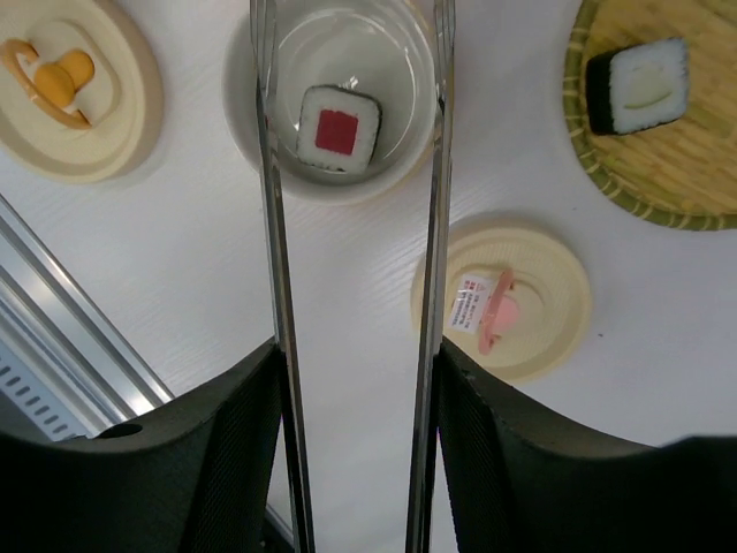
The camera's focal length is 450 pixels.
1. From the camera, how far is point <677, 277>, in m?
0.293 meters
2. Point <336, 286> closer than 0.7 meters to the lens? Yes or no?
yes
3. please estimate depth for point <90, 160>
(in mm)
286 millimeters
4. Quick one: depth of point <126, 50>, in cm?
25.6 centimeters
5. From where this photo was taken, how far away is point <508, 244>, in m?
0.283 meters
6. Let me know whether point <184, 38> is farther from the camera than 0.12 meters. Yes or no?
yes
